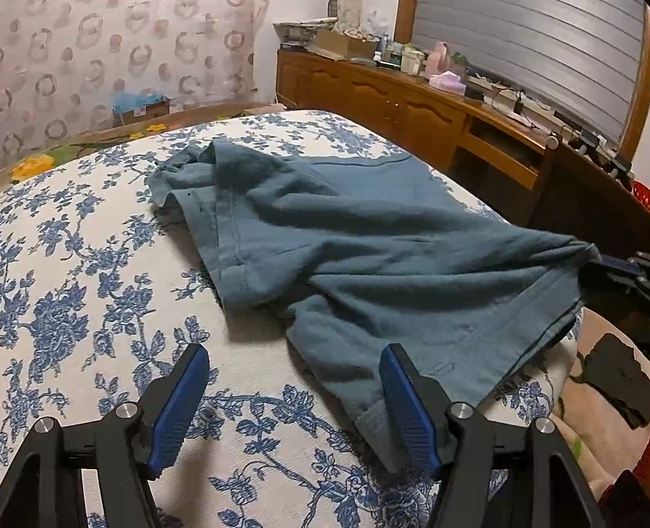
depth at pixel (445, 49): 1.218 metres
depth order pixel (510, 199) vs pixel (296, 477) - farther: pixel (510, 199)
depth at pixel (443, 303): 0.166 metres
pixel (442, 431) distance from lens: 0.069 metres
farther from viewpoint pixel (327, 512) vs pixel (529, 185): pixel (529, 185)
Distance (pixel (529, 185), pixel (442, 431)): 1.211 metres
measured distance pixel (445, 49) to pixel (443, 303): 1.633 metres
